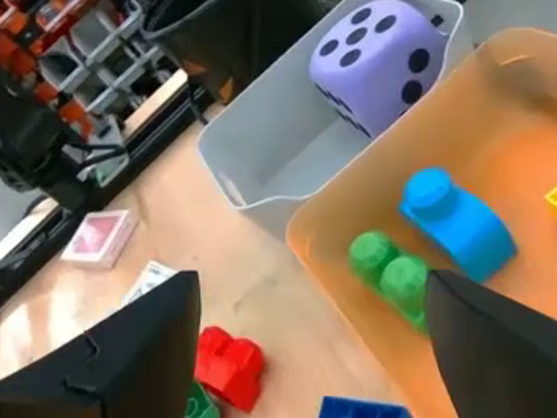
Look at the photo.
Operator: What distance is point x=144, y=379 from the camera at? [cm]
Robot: 7.0 cm
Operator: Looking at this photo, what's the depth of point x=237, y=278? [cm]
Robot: 41.4 cm
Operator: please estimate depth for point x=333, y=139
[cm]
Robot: 44.0 cm
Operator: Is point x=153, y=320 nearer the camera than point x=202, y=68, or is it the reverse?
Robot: Point x=153, y=320
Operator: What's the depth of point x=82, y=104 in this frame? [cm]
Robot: 211.5 cm
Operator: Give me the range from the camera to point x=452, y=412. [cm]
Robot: 25.5 cm
